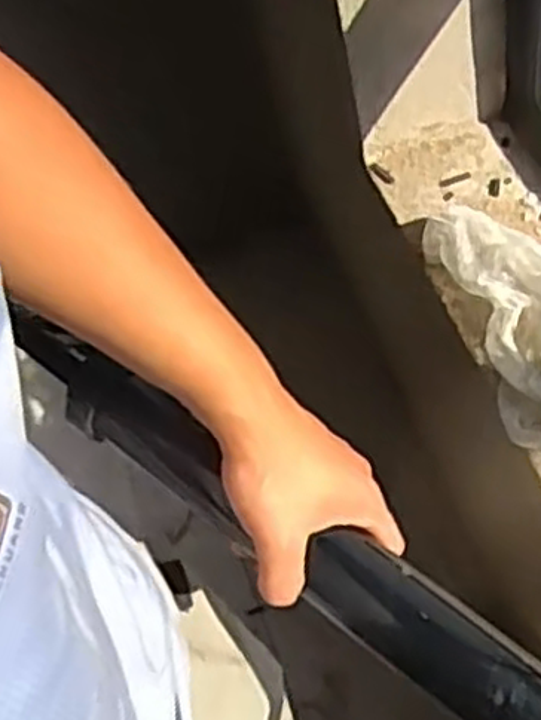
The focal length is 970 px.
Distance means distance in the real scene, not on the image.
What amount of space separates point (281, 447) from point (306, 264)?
1.511 metres

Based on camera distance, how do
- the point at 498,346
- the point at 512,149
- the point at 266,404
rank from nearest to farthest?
the point at 266,404, the point at 498,346, the point at 512,149

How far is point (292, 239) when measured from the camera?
2025mm

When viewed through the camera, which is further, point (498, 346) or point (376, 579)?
point (498, 346)

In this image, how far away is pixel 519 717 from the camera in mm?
502

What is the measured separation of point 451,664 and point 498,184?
84.8 centimetres

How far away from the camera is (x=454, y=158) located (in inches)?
50.65

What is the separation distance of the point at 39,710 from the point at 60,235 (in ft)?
0.794

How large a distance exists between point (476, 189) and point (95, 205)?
85.3 cm

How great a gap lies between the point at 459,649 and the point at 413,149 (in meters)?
0.898

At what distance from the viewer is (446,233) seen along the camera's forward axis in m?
1.164

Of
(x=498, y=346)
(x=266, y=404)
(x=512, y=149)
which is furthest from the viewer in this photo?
(x=512, y=149)

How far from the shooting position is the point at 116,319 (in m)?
0.505

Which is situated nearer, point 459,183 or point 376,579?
point 376,579

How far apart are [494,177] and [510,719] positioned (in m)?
0.881

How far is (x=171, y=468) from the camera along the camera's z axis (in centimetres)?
60.4

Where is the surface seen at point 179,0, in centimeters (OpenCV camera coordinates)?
(-15.1, -61.7, 171.6)

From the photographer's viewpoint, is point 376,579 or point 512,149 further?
point 512,149

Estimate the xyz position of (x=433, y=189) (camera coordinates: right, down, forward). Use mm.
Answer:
(216, -226, 1269)

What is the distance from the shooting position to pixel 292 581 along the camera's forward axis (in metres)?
0.540

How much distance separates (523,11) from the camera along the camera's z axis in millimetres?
1137

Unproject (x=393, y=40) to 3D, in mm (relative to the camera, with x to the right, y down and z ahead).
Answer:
(148, -383, 1159)

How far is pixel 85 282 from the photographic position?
1.625 ft
